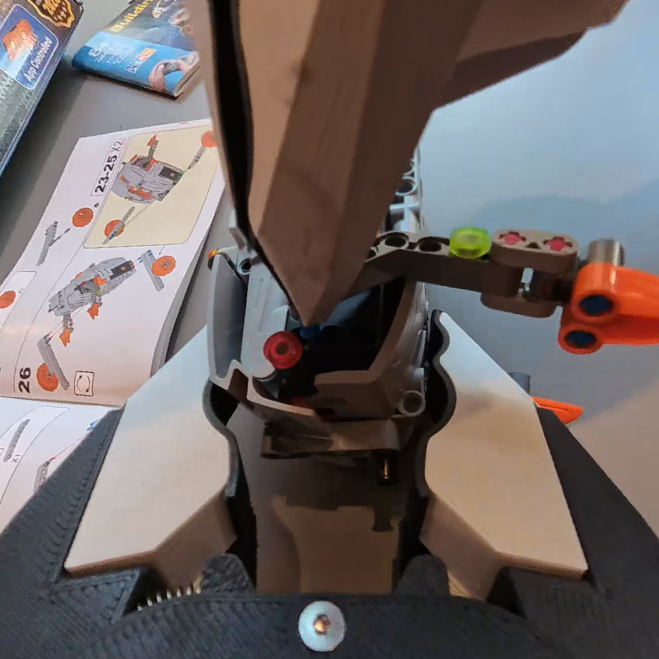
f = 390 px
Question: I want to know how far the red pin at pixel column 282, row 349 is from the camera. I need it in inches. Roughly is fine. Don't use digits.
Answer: three inches

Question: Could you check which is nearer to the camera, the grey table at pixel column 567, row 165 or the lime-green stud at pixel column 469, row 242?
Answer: the lime-green stud

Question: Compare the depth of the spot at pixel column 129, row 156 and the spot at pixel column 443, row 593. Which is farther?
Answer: the spot at pixel column 129, row 156

